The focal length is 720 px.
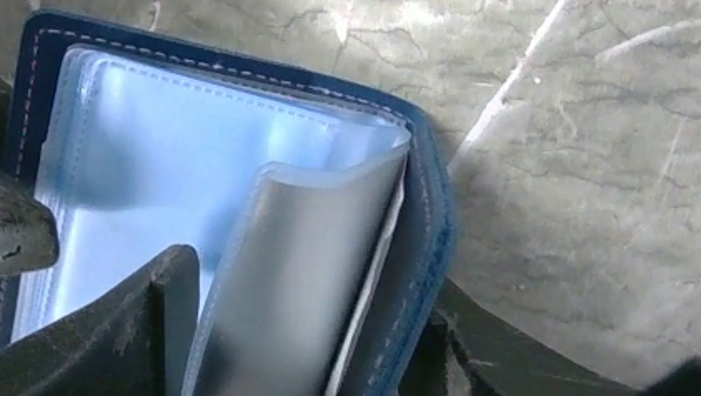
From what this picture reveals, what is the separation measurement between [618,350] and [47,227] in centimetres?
11.8

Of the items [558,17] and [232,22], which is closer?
[558,17]

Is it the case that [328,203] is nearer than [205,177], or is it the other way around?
[328,203]

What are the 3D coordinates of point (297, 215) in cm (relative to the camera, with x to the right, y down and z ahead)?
(-0.9, 0.3, 12.4)

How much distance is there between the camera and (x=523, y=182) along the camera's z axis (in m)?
0.155

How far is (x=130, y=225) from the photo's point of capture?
0.152 m

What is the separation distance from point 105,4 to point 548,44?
10.7cm

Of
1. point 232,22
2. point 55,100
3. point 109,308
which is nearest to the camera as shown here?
point 109,308

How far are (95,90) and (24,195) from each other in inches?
1.09

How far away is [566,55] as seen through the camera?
146 mm

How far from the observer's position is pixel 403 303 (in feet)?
0.358

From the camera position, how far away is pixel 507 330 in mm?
98

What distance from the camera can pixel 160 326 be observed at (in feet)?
0.388

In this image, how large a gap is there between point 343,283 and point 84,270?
6.5cm

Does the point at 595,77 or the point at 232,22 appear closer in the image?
the point at 595,77

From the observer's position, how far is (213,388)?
0.413 feet

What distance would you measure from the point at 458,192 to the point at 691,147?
47 millimetres

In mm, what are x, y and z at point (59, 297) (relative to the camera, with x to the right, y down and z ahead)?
(-65, 22, 159)

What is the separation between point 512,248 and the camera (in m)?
0.159

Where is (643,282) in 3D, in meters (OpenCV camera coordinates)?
(0.060, 0.017, 0.152)

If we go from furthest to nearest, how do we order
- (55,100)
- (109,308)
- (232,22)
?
(232,22) → (55,100) → (109,308)

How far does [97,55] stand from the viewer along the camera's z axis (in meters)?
0.139
